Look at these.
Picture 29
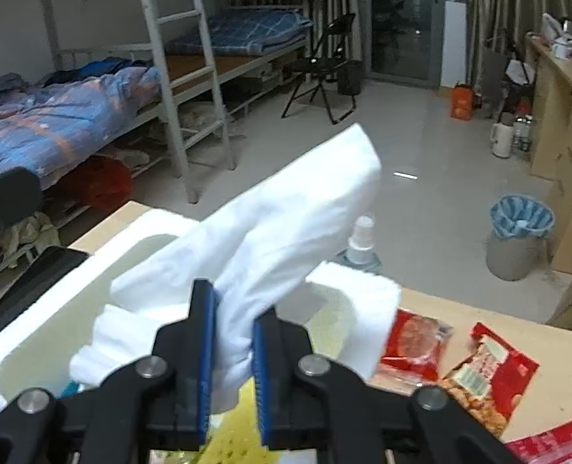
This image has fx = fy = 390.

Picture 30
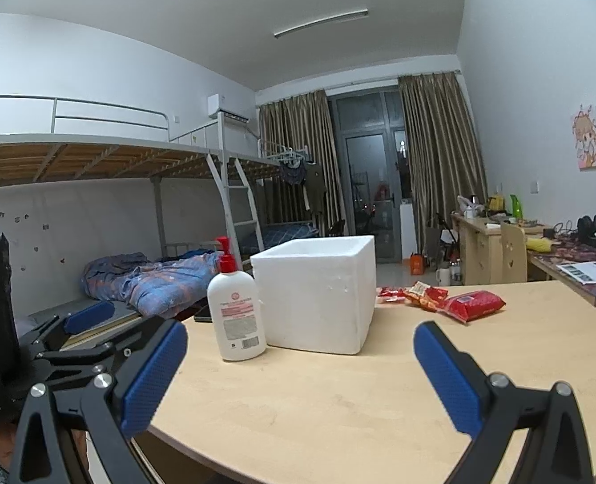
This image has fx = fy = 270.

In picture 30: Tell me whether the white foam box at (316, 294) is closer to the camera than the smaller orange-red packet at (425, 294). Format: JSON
{"estimate": true}
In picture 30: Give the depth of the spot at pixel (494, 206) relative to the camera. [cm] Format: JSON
{"estimate_cm": 233}
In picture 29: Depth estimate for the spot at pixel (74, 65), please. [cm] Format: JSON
{"estimate_cm": 199}
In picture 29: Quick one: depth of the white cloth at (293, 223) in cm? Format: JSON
{"estimate_cm": 11}
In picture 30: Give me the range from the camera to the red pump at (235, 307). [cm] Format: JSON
{"estimate_cm": 40}
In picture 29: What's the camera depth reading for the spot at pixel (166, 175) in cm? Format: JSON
{"estimate_cm": 213}
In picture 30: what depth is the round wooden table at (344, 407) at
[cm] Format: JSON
{"estimate_cm": 28}
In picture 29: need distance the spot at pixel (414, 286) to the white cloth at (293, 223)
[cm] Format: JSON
{"estimate_cm": 145}
